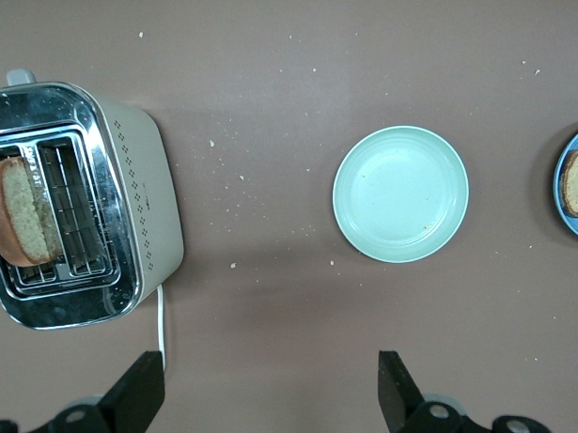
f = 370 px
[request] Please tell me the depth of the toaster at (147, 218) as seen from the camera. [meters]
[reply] ~0.416 m
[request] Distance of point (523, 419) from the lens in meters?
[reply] ~0.095 m
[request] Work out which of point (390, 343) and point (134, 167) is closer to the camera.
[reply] point (134, 167)
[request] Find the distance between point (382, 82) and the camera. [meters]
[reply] ~0.524 m
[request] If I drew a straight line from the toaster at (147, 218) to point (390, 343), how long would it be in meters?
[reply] ~0.417 m
